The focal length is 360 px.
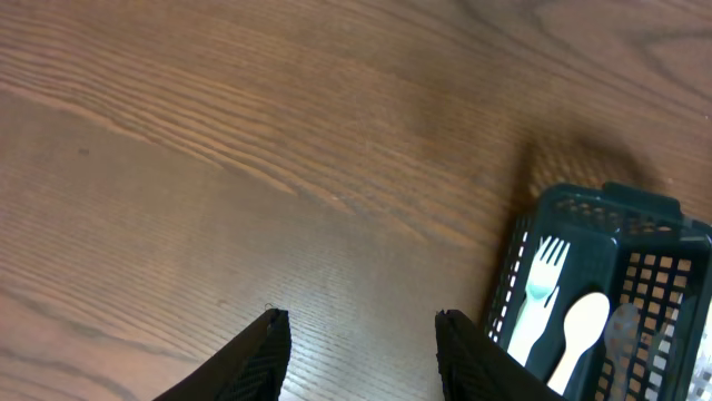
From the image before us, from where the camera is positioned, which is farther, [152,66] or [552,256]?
[152,66]

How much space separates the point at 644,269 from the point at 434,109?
0.23 metres

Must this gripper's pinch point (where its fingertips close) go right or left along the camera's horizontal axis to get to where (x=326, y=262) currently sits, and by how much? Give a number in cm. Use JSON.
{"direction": "left", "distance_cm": 3.0}

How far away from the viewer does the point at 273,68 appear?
0.36 metres

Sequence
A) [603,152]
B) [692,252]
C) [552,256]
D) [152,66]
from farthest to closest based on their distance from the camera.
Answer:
[152,66] > [603,152] > [552,256] > [692,252]

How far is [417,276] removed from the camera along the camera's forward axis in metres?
0.34

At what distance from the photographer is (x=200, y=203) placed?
1.160 ft

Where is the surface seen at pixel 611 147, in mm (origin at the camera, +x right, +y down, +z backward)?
(240, -51, -340)

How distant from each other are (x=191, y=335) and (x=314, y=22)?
12.98 inches

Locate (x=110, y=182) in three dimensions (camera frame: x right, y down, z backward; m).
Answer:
(-0.249, -0.019, -0.359)

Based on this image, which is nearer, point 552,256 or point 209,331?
point 552,256

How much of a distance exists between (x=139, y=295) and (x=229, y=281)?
0.09 meters

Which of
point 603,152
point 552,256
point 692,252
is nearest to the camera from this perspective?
point 692,252

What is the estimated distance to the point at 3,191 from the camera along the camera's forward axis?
36.3cm

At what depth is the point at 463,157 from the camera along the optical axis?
0.35 meters

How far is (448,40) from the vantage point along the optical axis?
35.4 centimetres

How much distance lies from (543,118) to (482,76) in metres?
0.07

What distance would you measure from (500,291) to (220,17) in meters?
0.38

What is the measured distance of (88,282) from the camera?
0.35m

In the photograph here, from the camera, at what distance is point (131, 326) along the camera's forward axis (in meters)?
0.35

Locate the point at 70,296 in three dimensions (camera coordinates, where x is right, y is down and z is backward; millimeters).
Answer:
(-284, 94, -353)

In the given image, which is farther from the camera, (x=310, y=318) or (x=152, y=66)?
(x=152, y=66)

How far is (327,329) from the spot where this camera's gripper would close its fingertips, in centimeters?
26.2

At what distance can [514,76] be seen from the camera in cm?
34.9

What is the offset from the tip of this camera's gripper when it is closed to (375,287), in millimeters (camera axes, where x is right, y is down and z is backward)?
(17, 48, -246)

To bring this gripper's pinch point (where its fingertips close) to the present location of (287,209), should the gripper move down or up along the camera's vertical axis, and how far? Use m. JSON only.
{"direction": "up", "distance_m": 0.025}

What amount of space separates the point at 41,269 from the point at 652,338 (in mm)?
557
